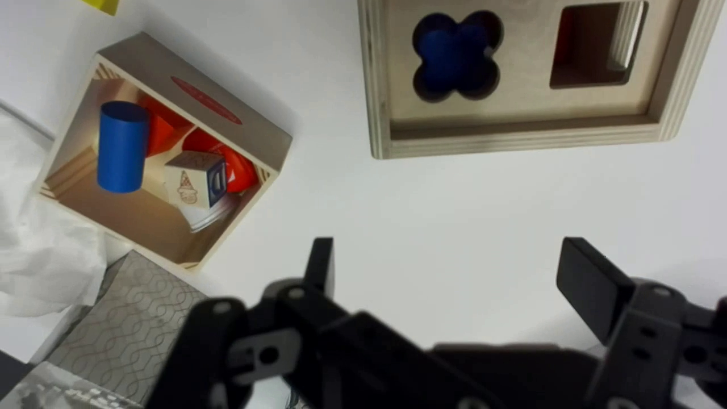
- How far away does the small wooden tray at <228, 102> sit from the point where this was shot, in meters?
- Roughly 0.312 m.
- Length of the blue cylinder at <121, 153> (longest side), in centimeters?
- Roughly 6.5 cm.
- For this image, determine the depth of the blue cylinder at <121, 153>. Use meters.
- Roughly 0.286 m.
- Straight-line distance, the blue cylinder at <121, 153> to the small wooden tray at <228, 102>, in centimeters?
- Roughly 8.1 cm.
